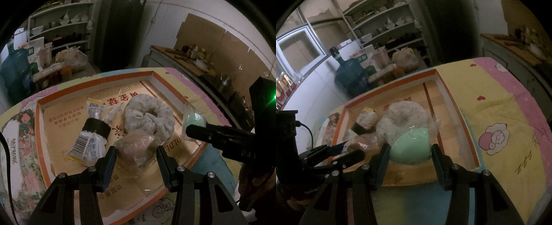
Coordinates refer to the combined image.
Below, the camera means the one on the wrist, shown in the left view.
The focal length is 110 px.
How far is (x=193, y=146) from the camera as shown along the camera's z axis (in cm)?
18.9

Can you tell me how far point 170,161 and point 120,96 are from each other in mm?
172

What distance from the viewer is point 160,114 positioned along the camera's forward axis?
186 mm

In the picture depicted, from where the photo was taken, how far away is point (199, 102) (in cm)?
29.8

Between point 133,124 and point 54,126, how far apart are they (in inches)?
5.49

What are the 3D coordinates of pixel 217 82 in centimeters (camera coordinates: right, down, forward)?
(73.7, -35.1, 71.7)

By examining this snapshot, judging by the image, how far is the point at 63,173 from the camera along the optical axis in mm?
63

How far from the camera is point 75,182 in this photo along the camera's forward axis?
61 millimetres

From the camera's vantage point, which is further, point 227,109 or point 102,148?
point 227,109

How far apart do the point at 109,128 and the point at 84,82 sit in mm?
112

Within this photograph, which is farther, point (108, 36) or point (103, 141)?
point (108, 36)

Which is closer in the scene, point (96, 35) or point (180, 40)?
point (180, 40)

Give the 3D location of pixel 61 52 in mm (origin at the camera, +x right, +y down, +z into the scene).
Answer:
(-726, -657, 656)

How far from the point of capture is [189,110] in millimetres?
151

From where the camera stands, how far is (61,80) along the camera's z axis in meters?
0.599

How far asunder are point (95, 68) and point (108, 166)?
6.489 ft

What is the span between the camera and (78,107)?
0.585 ft
